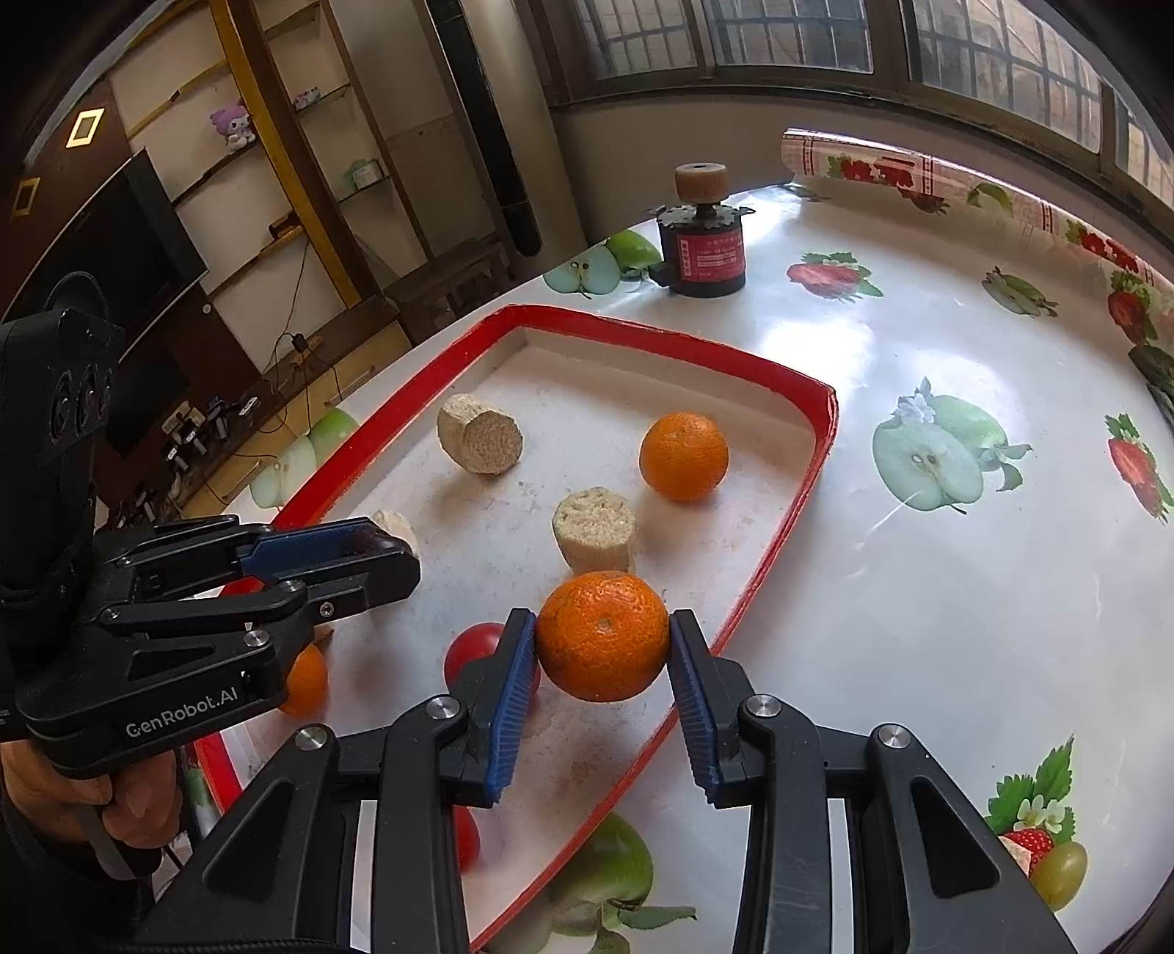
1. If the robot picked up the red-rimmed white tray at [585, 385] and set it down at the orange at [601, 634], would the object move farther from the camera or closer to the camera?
closer
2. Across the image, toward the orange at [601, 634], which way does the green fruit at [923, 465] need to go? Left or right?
left
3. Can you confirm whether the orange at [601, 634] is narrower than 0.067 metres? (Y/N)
Y
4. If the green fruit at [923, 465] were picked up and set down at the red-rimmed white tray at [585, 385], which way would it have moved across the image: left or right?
left
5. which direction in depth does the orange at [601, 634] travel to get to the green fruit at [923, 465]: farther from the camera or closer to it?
farther
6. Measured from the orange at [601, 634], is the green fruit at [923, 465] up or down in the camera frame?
up
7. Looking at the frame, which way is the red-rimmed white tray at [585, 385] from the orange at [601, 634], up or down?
up
